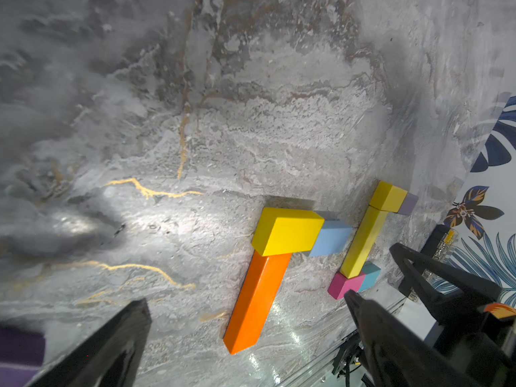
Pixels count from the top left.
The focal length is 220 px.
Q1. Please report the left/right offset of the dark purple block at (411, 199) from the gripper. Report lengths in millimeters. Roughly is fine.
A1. Right: 220 millimetres

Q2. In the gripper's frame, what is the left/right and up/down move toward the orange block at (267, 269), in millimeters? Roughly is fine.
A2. Right: 10 millimetres, then down: 41 millimetres

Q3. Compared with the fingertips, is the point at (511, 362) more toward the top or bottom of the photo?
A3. Bottom

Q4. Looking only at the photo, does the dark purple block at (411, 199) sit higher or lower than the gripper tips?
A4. Higher

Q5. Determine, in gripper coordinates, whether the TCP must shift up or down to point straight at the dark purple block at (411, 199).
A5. Down

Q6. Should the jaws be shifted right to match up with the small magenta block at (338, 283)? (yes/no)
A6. Yes

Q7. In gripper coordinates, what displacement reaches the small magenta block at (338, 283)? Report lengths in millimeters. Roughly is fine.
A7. Right: 106 millimetres, then down: 140 millimetres, then forward: 139 millimetres

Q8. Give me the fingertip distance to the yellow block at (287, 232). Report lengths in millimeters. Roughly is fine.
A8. 75 millimetres

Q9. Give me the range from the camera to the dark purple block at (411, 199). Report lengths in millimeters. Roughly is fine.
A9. 314 millimetres

